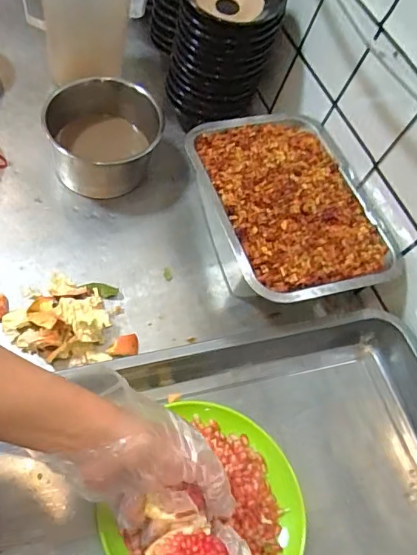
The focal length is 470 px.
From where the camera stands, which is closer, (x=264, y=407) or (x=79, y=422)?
(x=79, y=422)

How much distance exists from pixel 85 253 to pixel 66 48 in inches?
14.09

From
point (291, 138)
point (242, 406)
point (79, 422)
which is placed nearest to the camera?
point (79, 422)

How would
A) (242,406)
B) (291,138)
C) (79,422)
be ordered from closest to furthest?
(79,422), (242,406), (291,138)

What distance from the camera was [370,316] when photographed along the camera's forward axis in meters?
0.572

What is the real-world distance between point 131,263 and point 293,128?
26.7cm

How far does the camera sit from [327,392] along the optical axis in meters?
0.568

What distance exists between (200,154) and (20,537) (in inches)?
18.30

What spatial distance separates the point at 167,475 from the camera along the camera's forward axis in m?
0.334

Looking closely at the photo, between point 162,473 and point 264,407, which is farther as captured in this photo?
point 264,407

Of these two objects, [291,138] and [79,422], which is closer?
[79,422]

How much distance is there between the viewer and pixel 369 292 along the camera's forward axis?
65.6 cm

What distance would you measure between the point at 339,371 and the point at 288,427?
9.4 centimetres

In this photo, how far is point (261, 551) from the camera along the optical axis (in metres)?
0.445

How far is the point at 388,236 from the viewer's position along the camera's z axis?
58.0 centimetres

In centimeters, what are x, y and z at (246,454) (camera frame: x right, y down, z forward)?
(3.2, 18.3, 48.8)

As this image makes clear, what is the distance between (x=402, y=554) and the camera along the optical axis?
49.3 cm

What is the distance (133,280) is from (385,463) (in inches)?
13.52

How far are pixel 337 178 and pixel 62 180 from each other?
34.8cm

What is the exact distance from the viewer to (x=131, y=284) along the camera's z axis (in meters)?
0.576

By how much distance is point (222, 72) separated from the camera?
0.623m

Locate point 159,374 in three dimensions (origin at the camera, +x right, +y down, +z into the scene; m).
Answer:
(-0.061, 0.109, 0.514)

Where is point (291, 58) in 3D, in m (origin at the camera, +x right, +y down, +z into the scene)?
(0.100, -0.294, 0.679)
